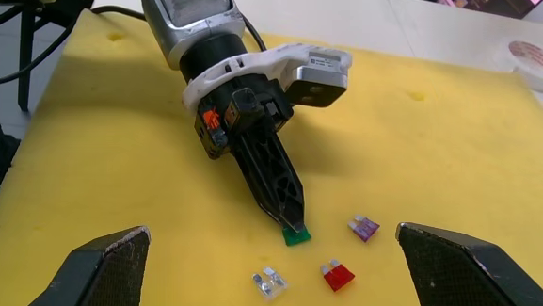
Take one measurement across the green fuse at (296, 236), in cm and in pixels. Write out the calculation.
Real span ≈ 2.0 cm
Edges: (283, 236), (311, 236)
Span in pixels = 311 - 283 = 28 px
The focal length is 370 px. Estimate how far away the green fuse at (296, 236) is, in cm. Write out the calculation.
Depth = focal length · real span / span in pixels = 370 · 2.0 / 28 = 26.4 cm
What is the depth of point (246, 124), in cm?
23.4
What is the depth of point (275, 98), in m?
0.247
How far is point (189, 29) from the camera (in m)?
0.249
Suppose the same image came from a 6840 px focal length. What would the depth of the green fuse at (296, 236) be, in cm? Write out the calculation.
Depth = focal length · real span / span in pixels = 6840 · 2.0 / 28 = 488.6 cm
